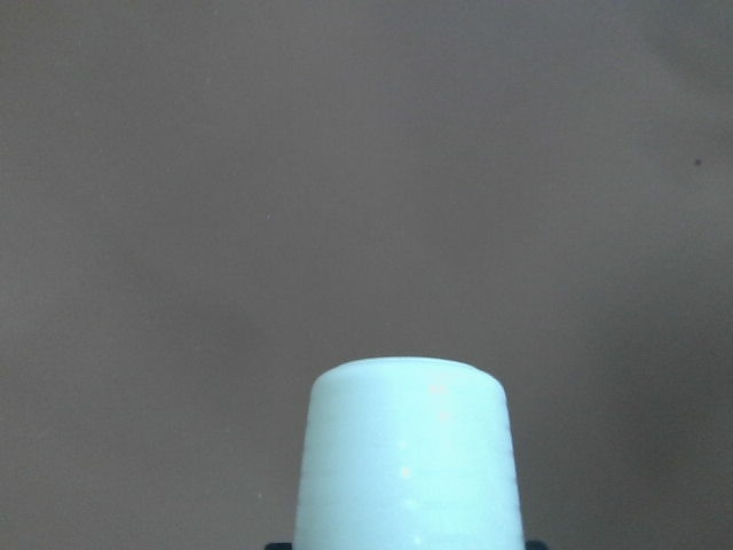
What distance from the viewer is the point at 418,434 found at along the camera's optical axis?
0.132m

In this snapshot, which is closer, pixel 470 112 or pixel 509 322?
pixel 470 112

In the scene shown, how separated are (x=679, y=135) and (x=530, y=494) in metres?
0.197

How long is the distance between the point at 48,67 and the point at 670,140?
0.295m

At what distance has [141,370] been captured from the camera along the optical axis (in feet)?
0.916

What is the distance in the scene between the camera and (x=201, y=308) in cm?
27.2

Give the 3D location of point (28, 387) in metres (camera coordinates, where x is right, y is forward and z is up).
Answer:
(-0.180, 0.282, -0.058)

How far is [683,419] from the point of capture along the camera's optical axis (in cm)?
27.9

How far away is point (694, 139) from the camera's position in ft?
0.825

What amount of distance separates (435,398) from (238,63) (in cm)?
18.8

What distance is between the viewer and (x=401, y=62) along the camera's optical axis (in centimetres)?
24.7

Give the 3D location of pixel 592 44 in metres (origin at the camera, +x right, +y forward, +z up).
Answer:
(0.103, 0.243, 0.107)

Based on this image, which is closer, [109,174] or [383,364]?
[383,364]

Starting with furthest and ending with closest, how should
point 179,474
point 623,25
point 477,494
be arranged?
point 179,474
point 623,25
point 477,494

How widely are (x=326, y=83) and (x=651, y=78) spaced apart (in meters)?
0.150

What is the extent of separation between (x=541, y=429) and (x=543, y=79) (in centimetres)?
17.6

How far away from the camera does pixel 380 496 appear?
0.125m

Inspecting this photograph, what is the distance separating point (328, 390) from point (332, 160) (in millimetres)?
140

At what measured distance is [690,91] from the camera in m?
0.247

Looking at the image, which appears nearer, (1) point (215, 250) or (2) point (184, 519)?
(1) point (215, 250)

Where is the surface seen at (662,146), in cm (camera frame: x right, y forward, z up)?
(14.0, 25.2, 6.3)

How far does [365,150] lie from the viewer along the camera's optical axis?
255mm

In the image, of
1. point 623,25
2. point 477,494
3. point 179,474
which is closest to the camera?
point 477,494
